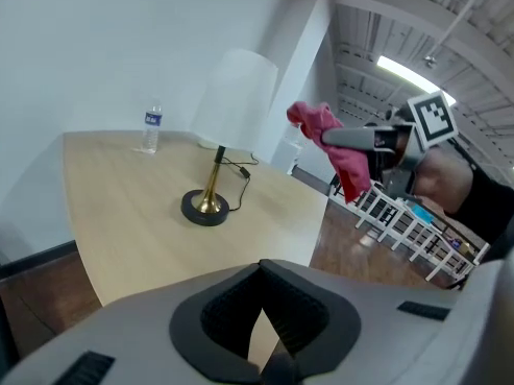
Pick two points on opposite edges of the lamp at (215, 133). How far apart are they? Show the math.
Physical size ≈ 12.9 cm
Edges: (192, 124), (253, 149)
Size in the image = √((253 − 192)² + (149 − 124)²) = 66 px
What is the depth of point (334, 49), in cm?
234.7
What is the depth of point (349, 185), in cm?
21.6
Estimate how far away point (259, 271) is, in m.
0.10
